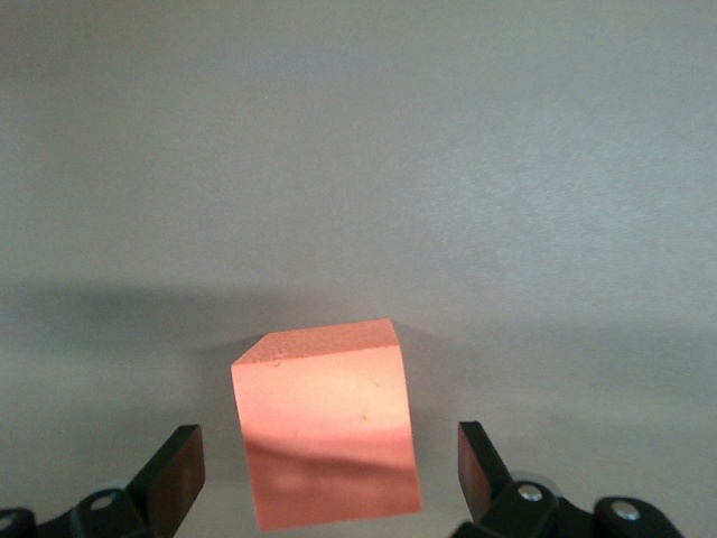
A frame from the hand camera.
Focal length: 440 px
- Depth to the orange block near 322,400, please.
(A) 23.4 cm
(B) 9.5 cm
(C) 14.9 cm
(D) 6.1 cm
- C
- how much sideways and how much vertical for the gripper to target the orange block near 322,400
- left: 0.3 cm and up: 1.7 cm
